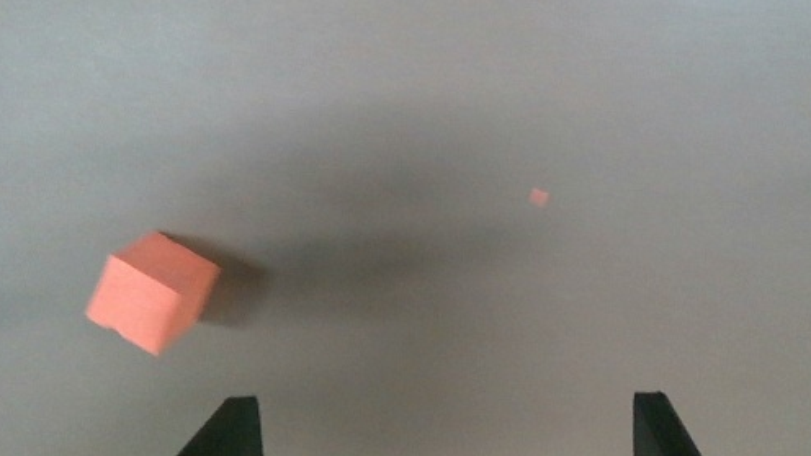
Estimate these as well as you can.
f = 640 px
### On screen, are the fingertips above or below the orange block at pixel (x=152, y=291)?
below

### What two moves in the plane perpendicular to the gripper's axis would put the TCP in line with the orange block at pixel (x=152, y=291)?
left 24.1 cm and down 6.6 cm

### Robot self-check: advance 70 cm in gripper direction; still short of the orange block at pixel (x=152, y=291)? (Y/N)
N

